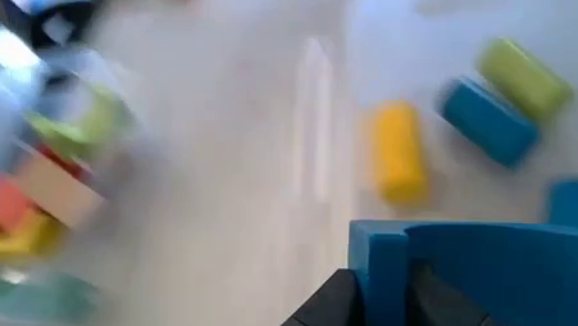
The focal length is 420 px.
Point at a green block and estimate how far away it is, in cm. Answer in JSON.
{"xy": [529, 85], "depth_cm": 25.3}
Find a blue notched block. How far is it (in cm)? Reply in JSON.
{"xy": [492, 125], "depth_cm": 24.7}
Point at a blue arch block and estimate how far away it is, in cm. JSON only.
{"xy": [541, 272], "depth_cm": 11.0}
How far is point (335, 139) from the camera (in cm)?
31.1
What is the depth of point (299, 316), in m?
0.07
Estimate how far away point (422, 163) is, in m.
0.25
